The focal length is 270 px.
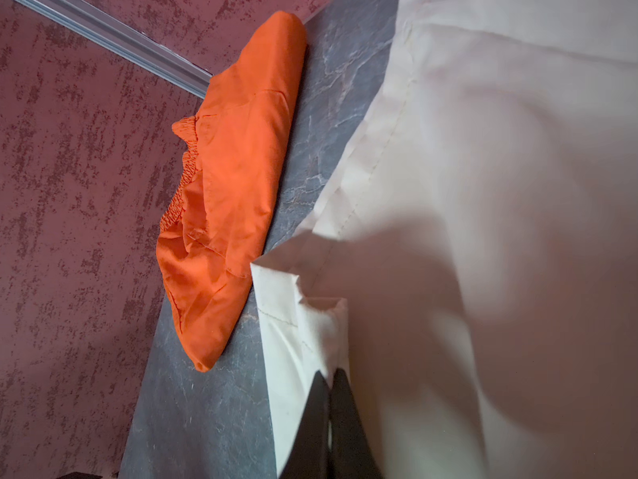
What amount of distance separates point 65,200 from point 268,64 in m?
0.435

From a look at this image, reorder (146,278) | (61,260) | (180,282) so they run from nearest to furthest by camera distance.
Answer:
(180,282), (61,260), (146,278)

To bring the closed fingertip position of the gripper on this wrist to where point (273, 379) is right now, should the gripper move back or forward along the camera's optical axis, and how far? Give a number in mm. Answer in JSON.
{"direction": "forward", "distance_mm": 62}

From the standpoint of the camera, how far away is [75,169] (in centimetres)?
44.1

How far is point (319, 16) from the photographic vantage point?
23.6 centimetres

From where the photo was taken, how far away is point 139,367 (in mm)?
544

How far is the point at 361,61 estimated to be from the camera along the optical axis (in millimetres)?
178

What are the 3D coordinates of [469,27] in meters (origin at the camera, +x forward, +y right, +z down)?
(0.117, 0.068, -0.089)

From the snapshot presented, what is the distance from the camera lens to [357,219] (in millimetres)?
153

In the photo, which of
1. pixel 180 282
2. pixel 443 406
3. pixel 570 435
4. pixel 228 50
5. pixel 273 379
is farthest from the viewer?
pixel 228 50

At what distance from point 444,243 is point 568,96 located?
0.060 meters

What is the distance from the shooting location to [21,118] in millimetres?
398

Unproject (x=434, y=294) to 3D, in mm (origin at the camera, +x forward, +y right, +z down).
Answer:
(111, 48, 21)

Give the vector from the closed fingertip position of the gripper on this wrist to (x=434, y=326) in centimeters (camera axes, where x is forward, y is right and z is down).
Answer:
(1.3, 4.5, -1.5)

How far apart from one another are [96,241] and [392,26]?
540 millimetres

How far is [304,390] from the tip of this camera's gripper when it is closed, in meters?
0.037

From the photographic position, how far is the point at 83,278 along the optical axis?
1.542 feet

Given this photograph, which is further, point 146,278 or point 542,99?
point 146,278

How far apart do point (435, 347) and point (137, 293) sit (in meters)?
0.568

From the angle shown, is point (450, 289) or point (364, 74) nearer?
point (450, 289)

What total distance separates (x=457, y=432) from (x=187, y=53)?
0.565 m

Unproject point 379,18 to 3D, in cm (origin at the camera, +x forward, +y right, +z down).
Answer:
(17.1, 4.0, -13.5)

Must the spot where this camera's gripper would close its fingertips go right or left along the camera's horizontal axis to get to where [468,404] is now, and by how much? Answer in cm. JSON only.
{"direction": "right", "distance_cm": 5.1}

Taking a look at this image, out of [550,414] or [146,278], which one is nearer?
[550,414]

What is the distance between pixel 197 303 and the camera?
265 millimetres

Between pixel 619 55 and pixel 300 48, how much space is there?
203 millimetres

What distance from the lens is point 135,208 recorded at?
496 millimetres
